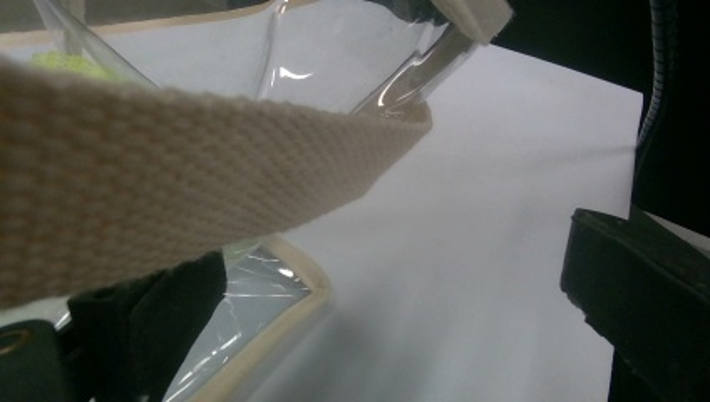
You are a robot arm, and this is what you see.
closest to lens, point (504, 325) or point (412, 372):
point (412, 372)
closest to lens, point (481, 344) or point (556, 230):
point (481, 344)
closest to lens, point (111, 340) or point (302, 340):
point (111, 340)
point (285, 357) observed depth:
148 millimeters
point (285, 357) / point (556, 230) distance:
192 millimeters
